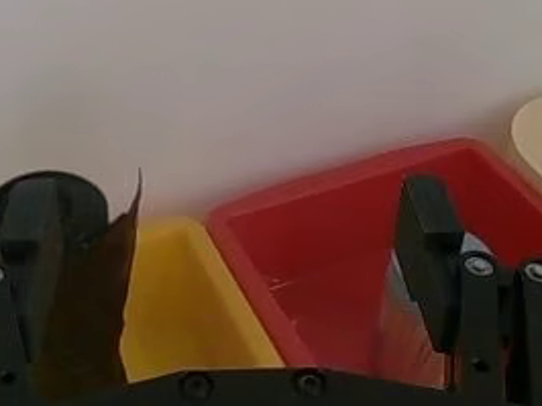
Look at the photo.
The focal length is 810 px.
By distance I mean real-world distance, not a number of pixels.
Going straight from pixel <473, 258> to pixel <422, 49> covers 331 millimetres.
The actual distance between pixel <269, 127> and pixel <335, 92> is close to 43 millimetres.
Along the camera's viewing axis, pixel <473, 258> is 161 millimetres out.
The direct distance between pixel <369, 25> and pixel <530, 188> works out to 139 millimetres.
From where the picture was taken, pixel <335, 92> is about 460 millimetres away.
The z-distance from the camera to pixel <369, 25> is 442 millimetres.
